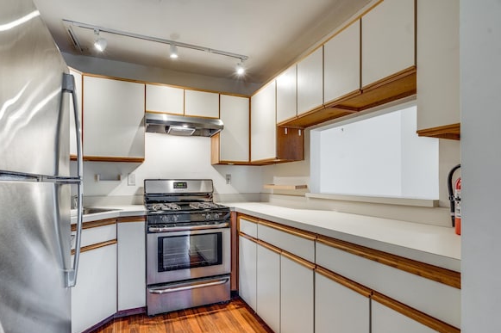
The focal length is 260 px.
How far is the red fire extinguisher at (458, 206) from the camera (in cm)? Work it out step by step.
Endpoints: (458, 178), (457, 234)
Physical span ≈ 26.7 cm
Span in the image = √((458 - 457)² + (234 - 178)²) = 56 px
Depth = focal length × physical span / span in the image = 260 × 26.7 / 56 = 124.0 cm
